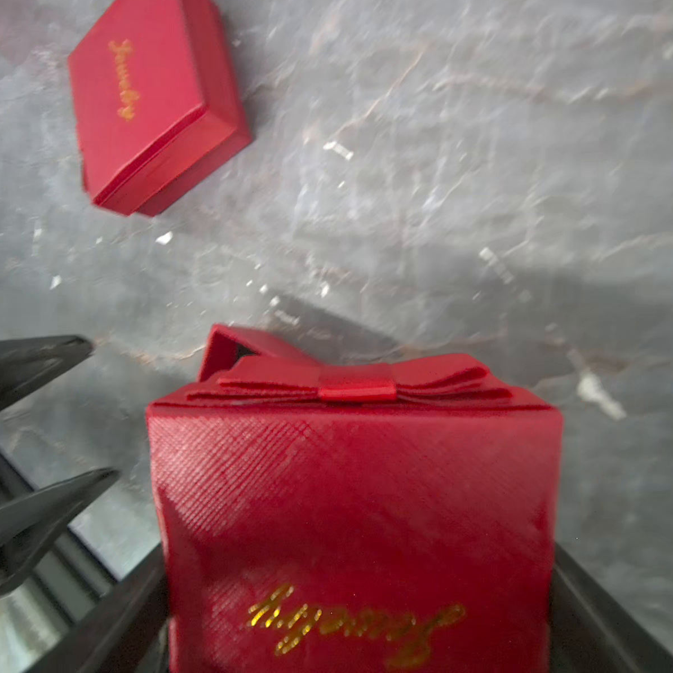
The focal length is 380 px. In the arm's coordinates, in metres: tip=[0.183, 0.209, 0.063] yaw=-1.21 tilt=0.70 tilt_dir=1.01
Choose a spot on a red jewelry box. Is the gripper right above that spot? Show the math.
Red jewelry box: pixel (159, 110)
Going straight down, the gripper lands at: (355, 549)
Gap right in the picture ≈ -0.107 m
Gap up in the picture ≈ 0.147 m
Picture right, in the arm's axes = (cos(yaw), sin(yaw)) = (cos(-1.21), sin(-1.21)) = (0.353, -0.936)
Picture up, in the arm's axes = (-sin(yaw), cos(yaw)) = (0.936, 0.353)
Move = gap right × picture right + gap up × picture up = -0.107 × (0.353, -0.936) + 0.147 × (0.936, 0.353) = (0.100, 0.152) m
Goal = tip + move = (0.183, 0.209) + (0.100, 0.152) = (0.283, 0.361) m
Length of the move = √(0.100² + 0.152²) = 0.182 m
Lined up (within 0.02 m)? 0.182 ≥ 0.02, so no
